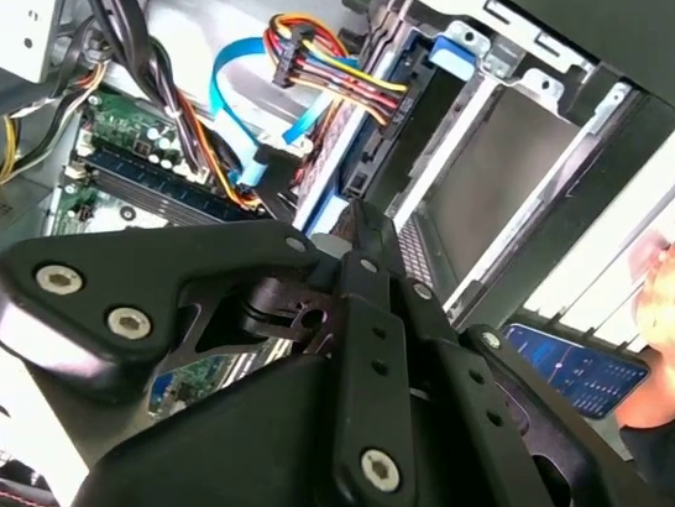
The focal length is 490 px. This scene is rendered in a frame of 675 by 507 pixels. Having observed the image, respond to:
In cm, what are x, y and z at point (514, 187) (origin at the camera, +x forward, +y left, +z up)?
(25.9, -9.3, 3.5)

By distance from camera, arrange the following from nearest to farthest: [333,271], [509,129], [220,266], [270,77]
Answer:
[220,266] → [333,271] → [509,129] → [270,77]

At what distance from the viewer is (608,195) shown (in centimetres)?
19.5

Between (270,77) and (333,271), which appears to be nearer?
(333,271)

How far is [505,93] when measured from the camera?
12.66 inches

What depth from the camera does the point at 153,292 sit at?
0.080 metres

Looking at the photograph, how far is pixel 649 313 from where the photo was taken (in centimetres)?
41.3

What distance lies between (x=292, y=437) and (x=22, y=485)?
1.101 feet

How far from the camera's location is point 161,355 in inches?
2.83

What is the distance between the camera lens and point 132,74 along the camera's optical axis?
0.832 ft

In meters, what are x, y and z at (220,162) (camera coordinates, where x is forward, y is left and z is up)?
(0.301, 0.072, 0.056)

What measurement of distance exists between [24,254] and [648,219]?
1.449ft

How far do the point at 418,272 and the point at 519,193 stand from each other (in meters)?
0.075

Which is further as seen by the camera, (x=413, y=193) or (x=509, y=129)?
(x=509, y=129)

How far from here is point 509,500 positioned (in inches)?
2.75

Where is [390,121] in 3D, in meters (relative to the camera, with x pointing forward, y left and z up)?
(0.192, -0.020, 0.051)

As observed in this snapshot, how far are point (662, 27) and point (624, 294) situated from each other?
322 millimetres

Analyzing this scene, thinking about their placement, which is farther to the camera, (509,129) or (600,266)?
(600,266)

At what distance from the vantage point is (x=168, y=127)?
0.336 meters

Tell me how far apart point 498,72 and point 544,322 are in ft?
1.026

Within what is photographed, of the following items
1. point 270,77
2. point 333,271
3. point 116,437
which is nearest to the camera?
point 116,437

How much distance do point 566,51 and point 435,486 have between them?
0.159m

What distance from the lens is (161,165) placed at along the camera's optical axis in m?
0.344
